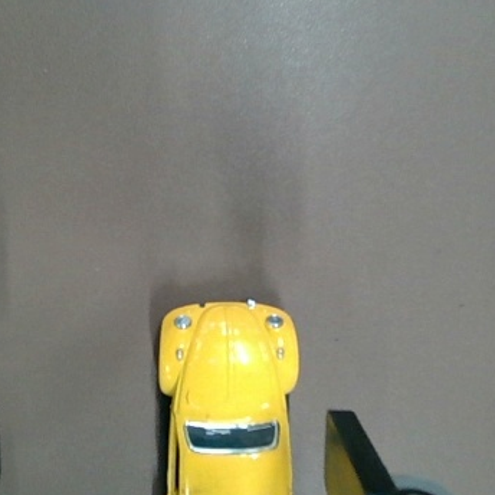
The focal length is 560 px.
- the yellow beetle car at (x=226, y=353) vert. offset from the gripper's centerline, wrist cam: 1.7 cm up
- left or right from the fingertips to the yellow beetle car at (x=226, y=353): right
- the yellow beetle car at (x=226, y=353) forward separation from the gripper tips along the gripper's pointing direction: 1.1 cm
